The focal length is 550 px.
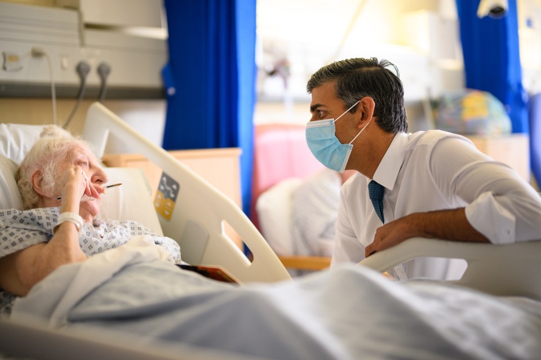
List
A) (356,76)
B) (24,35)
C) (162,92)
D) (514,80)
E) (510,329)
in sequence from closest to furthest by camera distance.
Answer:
(510,329) < (356,76) < (24,35) < (162,92) < (514,80)

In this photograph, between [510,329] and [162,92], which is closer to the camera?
[510,329]

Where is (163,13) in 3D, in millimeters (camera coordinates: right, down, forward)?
(-642, -1000, 3279)

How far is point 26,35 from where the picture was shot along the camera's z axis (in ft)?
8.75

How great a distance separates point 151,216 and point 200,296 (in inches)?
40.2

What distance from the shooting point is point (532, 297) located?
4.48ft

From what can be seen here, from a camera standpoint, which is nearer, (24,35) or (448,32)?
(24,35)

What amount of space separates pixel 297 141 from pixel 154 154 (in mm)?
1715

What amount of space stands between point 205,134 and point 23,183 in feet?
4.45

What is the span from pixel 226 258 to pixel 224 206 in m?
0.21

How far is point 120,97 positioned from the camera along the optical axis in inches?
121

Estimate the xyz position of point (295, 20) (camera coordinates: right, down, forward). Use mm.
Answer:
(189, -1234, 4203)

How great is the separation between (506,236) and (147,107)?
2.42 meters

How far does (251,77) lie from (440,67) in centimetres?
273

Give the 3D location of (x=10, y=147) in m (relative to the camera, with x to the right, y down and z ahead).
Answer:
(-1.01, -0.13, 2.12)

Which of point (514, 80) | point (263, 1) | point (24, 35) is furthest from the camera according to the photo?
point (514, 80)

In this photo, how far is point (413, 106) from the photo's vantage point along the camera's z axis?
16.7ft

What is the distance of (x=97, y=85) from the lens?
116 inches

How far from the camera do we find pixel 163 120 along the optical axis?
3393mm

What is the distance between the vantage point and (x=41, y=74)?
2.73 meters

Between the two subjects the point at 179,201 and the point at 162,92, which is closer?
the point at 179,201

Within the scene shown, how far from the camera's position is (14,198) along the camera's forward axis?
5.81 feet

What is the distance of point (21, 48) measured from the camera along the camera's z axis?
2.65 meters
